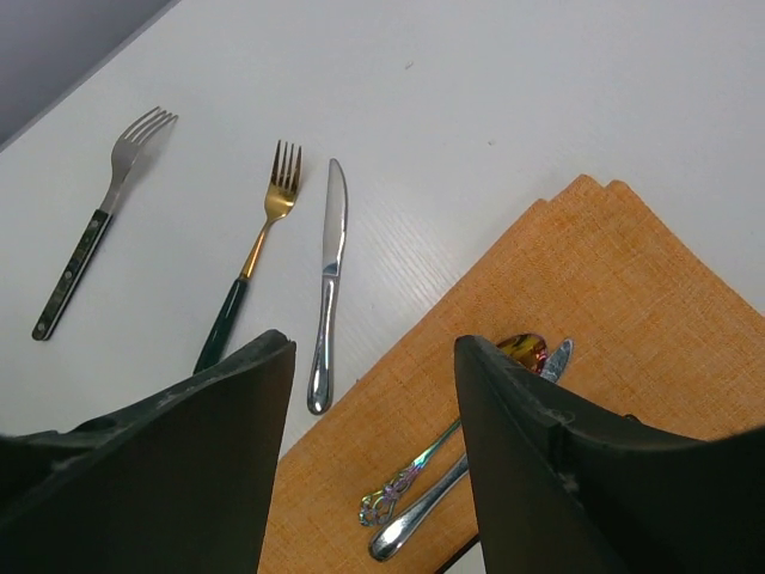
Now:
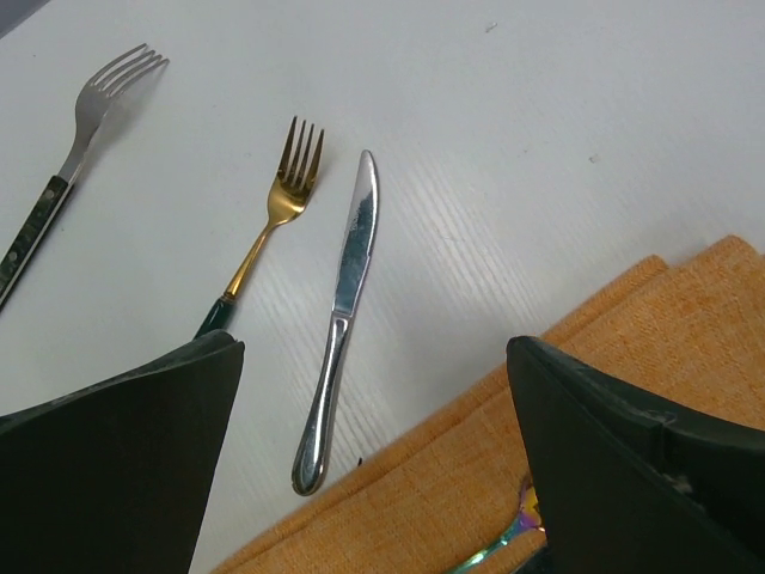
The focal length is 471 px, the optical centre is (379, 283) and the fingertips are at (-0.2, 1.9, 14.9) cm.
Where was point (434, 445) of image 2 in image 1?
[408, 348]
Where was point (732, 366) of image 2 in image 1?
[600, 261]
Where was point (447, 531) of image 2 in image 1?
[427, 415]
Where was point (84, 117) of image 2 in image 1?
[118, 164]
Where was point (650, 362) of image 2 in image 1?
[545, 266]
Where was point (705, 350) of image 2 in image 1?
[581, 253]
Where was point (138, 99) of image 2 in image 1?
[157, 147]
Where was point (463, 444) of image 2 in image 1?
[427, 342]
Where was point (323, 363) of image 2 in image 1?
[320, 313]
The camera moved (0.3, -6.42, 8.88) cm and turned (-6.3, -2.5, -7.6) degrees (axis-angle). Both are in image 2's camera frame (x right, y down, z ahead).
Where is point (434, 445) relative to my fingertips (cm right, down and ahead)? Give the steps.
In image 1: (408, 348)
Lens distortion: small
With the camera's turn undone = (408, 348) rotated by (6.3, 2.5, 7.6) degrees = (423, 301)
Disparity in y = 301 − 445 = -144 px
Pixels from centre = 301 − 283 = 18 px
Depth = (focal length × move down − pixels from centre × move ahead) ÷ disparity = (471 × (-6.42) − 18 × 8.88) ÷ (-144) = (-3023.82 − 159.84) ÷ (-144) = -3183.66 ÷ (-144) = 22.1 cm
Right of the camera = (x − centre x) × depth ÷ focal length = (434 − 379) × 22.1 ÷ 471 = 2.6 cm
Down from the camera = (y − centre y) × depth ÷ focal length = (445 − 283) × 22.1 ÷ 471 = 7.6 cm
From the fingertips = (right, down, depth) − fingertips = (2.6, 7.6, 22.1) − (-0.2, 1.9, 14.9) = (2.8, 5.7, 7.2) cm
If I closed now, would that point be between the fingertips? no
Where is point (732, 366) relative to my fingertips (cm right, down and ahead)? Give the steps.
In image 1: (600, 261)
Lens distortion: small
With the camera's turn undone = (600, 261) rotated by (6.3, 2.5, 7.6) degrees = (632, 240)
Disparity in y = 240 − 366 = -126 px
Pixels from centre = 240 − 283 = -43 px
Depth = (focal length × move down − pixels from centre × move ahead) ÷ disparity = (471 × (-6.42) − (-43) × 8.88) ÷ (-126) = (-3023.82 − (-381.84)) ÷ (-126) = -2641.98 ÷ (-126) = 21.0 cm
Right of the camera ≈ 16.0 cm
Down from the camera ≈ 3.8 cm
From the fingertips = (right, down, depth) − fingertips = (16.0, 3.8, 21.0) − (-0.2, 1.9, 14.9) = (16.2, 1.9, 6.1) cm
If I closed now, would that point be between the fingertips? no
